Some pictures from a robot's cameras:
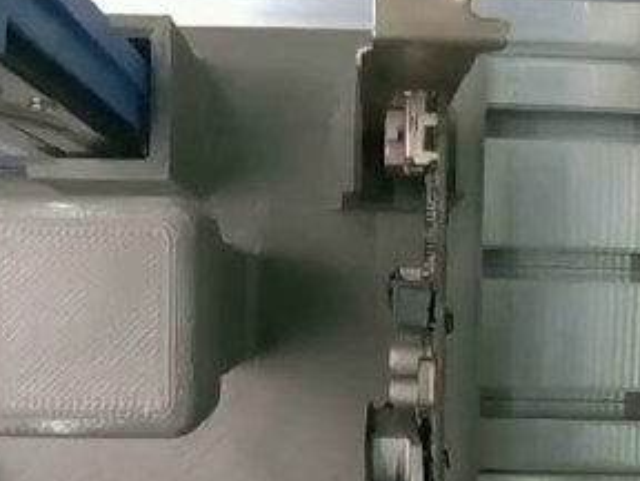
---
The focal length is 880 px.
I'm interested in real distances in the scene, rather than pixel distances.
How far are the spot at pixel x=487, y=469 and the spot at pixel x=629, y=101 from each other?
about 11.2 cm
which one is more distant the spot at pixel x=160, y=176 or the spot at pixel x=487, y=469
the spot at pixel x=487, y=469
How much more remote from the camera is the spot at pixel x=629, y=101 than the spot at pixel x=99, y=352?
about 14.6 cm
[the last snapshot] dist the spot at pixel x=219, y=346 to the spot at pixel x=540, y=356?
about 15.5 cm
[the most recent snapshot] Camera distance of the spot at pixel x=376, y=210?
about 24.1 cm
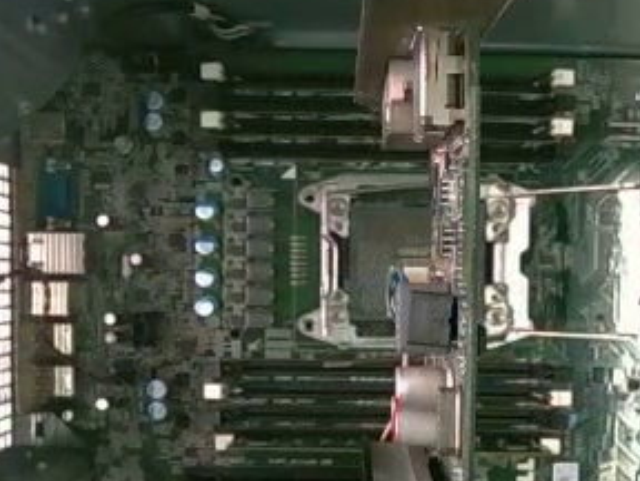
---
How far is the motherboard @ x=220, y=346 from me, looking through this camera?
about 38.4 cm
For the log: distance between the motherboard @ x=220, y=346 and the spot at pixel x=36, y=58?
about 13.9 cm
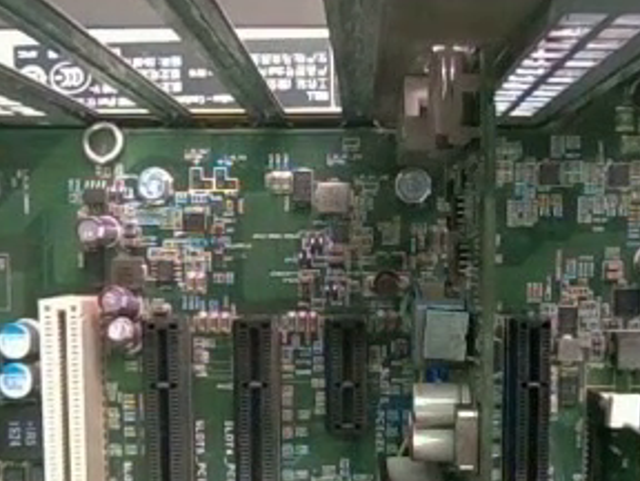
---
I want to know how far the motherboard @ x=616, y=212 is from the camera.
about 19.6 cm
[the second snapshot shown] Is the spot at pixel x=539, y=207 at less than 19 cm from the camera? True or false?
false
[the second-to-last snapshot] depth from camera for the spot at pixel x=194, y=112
about 38.9 cm
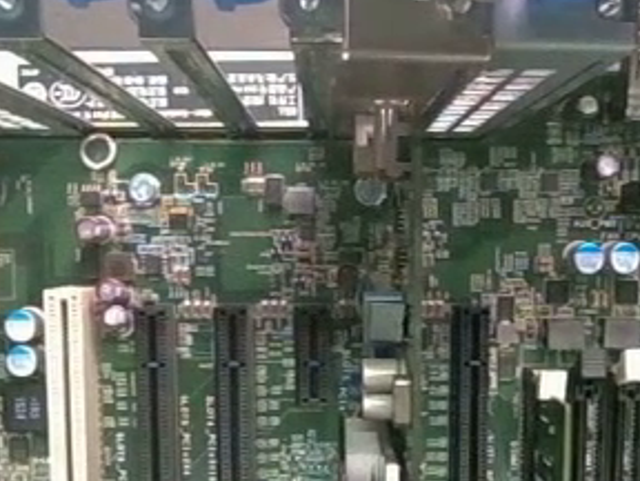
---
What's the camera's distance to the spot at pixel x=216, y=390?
about 22.8 cm
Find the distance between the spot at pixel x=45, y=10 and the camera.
about 12.3 cm
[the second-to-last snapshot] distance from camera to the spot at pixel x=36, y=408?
about 19.8 cm
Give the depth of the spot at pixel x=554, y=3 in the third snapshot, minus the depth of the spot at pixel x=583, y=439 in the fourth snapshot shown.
-12.2 cm
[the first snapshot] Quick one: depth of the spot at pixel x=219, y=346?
about 11.2 cm
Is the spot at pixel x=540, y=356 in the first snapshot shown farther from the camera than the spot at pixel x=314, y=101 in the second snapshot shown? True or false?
false
